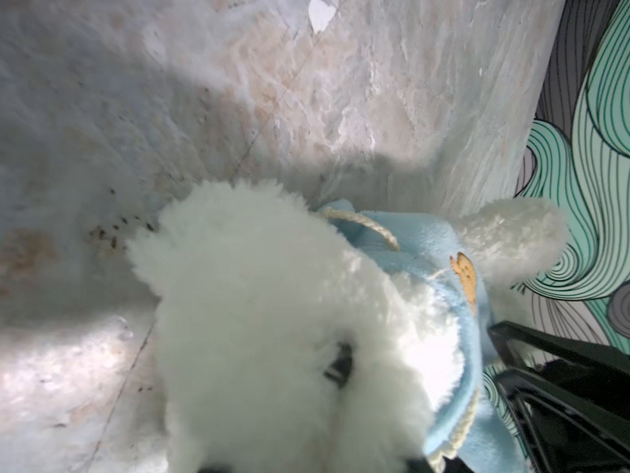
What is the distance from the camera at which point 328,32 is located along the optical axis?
0.148m

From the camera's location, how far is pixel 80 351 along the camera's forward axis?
0.099 m

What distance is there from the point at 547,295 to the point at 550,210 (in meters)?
0.498

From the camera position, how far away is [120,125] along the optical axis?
0.095 meters

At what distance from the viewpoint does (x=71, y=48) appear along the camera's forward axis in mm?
83

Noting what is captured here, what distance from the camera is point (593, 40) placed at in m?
0.513

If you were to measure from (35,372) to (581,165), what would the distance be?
77.8cm

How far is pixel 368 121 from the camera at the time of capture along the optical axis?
0.609 feet

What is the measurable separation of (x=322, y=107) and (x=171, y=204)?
9.7 centimetres

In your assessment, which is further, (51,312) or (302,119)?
(302,119)

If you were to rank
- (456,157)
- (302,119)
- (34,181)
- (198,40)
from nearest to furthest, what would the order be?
(34,181), (198,40), (302,119), (456,157)

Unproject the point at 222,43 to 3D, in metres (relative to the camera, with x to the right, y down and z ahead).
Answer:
(-0.039, -0.075, 0.112)

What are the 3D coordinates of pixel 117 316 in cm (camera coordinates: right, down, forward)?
(-8.0, 3.0, 10.5)

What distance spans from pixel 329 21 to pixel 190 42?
0.265 ft

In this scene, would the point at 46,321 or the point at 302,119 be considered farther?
the point at 302,119

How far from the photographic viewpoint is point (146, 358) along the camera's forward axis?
0.381ft

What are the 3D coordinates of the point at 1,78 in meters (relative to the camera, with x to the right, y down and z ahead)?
(-0.088, -0.042, 0.075)

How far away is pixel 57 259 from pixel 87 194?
0.076 ft

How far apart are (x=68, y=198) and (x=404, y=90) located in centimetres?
21.5

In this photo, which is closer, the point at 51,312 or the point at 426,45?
the point at 51,312

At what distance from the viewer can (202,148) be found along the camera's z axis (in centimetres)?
11.5

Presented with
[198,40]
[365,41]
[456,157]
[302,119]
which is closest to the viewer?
[198,40]

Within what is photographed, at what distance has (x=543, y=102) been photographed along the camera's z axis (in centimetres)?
56.4
